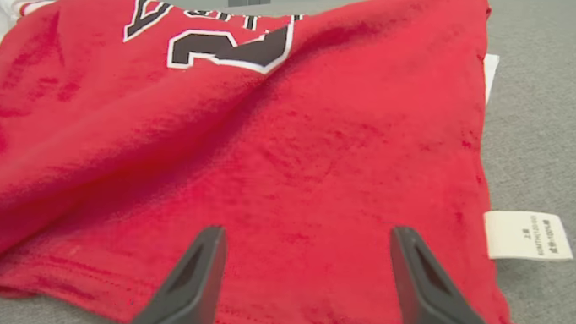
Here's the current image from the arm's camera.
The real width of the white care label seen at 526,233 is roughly 3.2 centimeters.
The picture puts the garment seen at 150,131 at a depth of 16.7 centimeters.
